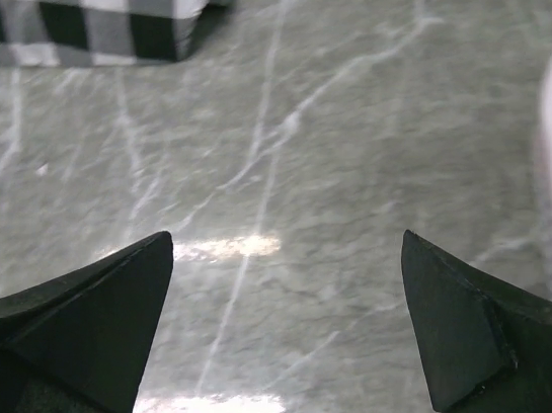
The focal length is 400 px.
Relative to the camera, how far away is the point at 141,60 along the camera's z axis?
1.191ft

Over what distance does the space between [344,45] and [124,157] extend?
214 millimetres

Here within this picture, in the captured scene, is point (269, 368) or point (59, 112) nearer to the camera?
point (269, 368)

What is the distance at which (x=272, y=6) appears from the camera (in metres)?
0.35

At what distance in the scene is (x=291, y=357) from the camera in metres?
0.30

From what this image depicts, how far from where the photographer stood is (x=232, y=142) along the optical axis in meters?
0.34

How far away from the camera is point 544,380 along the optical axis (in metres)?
0.06

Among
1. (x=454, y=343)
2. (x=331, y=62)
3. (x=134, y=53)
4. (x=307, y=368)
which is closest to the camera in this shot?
(x=454, y=343)

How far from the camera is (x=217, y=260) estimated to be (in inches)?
12.66

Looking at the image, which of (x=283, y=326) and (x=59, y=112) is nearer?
(x=283, y=326)

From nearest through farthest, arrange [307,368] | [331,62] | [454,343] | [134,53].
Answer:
1. [454,343]
2. [307,368]
3. [331,62]
4. [134,53]

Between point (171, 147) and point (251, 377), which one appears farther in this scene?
point (171, 147)

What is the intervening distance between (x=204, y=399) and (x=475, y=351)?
0.875 ft

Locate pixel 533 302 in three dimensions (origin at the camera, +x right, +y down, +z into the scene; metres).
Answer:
(0.055, 0.021, 0.082)

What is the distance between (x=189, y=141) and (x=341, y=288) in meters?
0.18

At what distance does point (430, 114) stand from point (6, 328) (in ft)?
0.99

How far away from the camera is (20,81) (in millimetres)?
394

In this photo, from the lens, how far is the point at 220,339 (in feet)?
1.02

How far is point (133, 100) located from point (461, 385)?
350 millimetres

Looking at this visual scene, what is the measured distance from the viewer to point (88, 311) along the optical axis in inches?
3.76

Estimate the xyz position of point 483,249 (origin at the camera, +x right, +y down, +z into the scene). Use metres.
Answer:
(0.150, 0.031, 0.280)

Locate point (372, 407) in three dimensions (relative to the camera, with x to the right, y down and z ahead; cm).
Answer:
(6.8, 14.1, 27.9)
